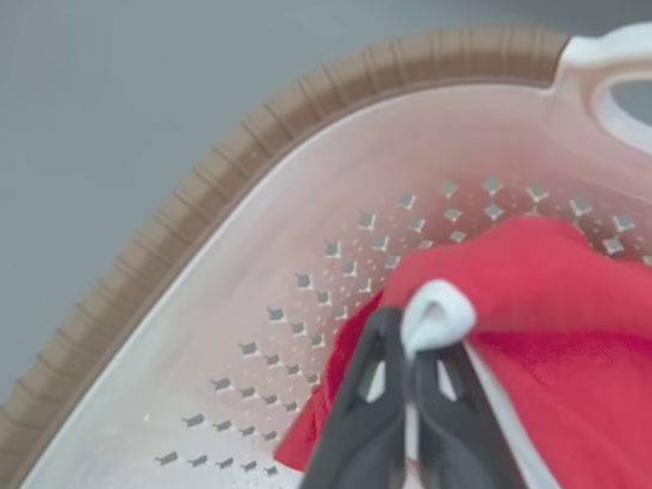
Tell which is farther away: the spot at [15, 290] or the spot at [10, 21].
the spot at [10, 21]

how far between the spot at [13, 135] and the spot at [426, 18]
about 0.305 meters

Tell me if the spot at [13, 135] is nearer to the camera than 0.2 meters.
no

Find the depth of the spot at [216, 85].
about 0.420 meters

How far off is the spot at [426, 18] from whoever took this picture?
about 0.380 meters

